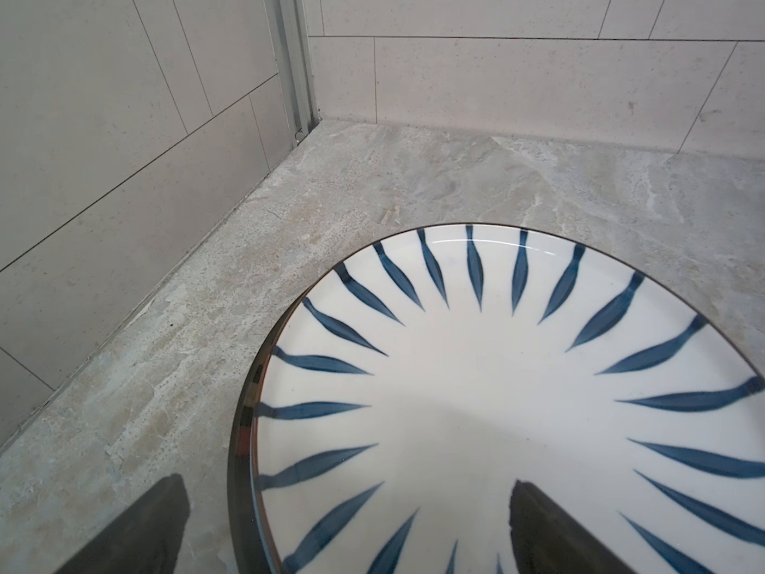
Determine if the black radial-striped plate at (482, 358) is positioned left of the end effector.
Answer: No.
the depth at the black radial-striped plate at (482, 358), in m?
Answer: 0.175 m.
